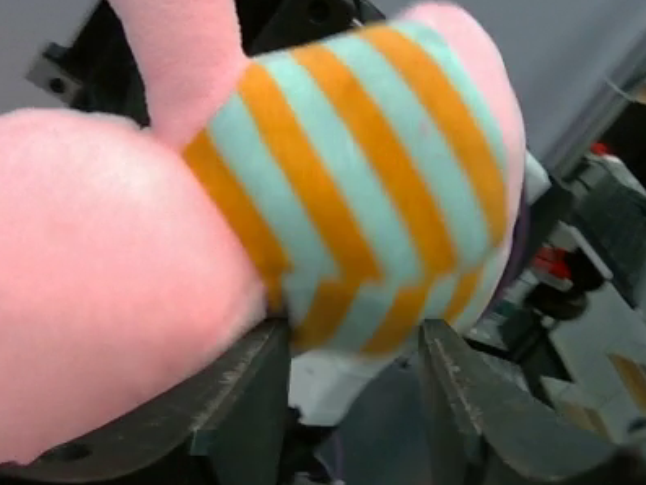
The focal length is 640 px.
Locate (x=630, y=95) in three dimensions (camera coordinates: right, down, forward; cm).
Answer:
(39.1, -18.8, 78.0)

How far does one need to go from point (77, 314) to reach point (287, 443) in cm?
52.5

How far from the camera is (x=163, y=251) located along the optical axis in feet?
0.40

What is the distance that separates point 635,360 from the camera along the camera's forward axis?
1.99 metres

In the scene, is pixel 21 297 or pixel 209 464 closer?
pixel 209 464

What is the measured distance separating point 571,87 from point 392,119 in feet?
2.47

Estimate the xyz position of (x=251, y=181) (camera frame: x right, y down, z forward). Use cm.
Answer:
(-1.4, -1.2, 13.2)

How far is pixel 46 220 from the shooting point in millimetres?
118

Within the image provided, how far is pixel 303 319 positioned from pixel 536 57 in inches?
28.44

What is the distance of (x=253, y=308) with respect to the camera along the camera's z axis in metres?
0.14

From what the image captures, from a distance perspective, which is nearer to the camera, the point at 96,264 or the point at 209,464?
the point at 209,464

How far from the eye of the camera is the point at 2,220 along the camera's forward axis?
116 mm

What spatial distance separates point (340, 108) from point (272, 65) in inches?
0.76

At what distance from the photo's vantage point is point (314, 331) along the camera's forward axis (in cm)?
14.8

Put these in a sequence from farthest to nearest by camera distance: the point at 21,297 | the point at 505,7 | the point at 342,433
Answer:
the point at 342,433 → the point at 505,7 → the point at 21,297

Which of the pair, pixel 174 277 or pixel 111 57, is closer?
pixel 174 277

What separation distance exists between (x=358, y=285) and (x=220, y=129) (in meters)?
0.04

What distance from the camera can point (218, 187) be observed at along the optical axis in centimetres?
13.3

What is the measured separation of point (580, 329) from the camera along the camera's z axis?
213.5 centimetres

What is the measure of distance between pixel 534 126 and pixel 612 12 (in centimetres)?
16.5

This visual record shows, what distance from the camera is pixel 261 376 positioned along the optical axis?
116 mm

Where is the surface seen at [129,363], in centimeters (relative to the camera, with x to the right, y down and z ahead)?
(-3.5, 2.2, 11.7)

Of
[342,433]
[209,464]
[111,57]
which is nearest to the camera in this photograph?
[209,464]
